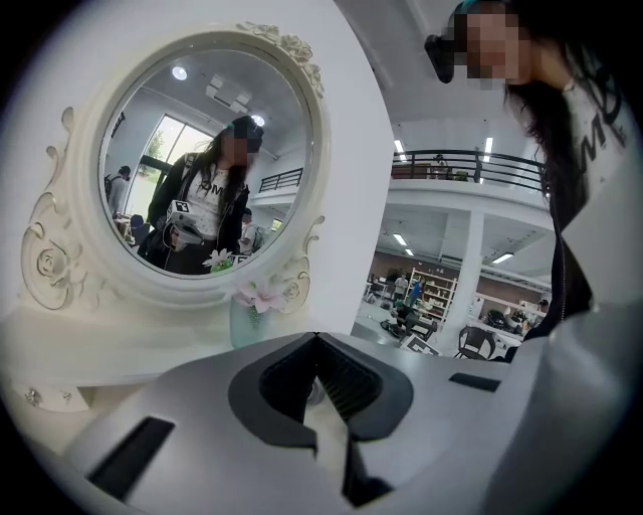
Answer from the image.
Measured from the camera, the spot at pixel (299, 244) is 39.6 centimeters away.
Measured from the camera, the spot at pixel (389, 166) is 87.5 centimeters away.
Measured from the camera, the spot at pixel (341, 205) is 50.9 centimeters away.
